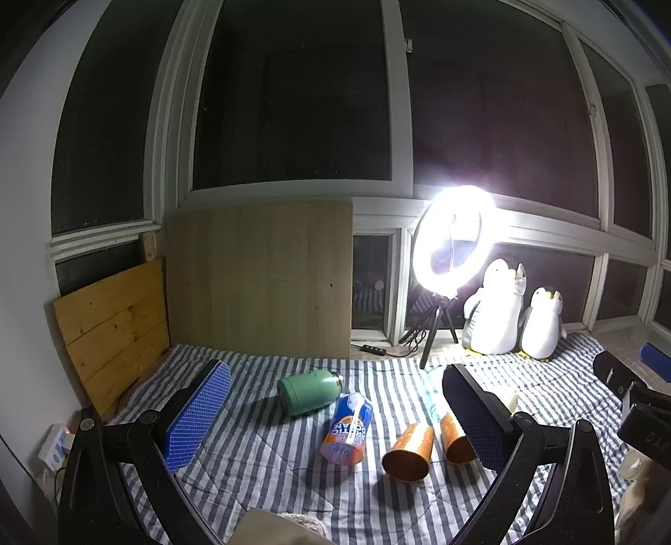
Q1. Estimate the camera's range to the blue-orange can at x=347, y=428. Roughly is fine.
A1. Relative to the camera, the blue-orange can at x=347, y=428 sits at a depth of 371 millimetres.

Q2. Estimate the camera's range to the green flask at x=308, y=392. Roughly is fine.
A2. Relative to the camera, the green flask at x=308, y=392 sits at a depth of 475 millimetres.

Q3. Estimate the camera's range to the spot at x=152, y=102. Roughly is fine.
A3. Relative to the camera, the spot at x=152, y=102 sits at a depth of 532 millimetres.

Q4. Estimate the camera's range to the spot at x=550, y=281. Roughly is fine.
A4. Relative to the camera, the spot at x=550, y=281 sits at a depth of 684 millimetres.

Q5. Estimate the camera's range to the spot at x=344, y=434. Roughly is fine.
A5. Relative to the camera, the spot at x=344, y=434 sits at a depth of 357 millimetres.

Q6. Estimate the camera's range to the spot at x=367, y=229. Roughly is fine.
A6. Relative to the camera, the spot at x=367, y=229 sits at a depth of 696 millimetres.

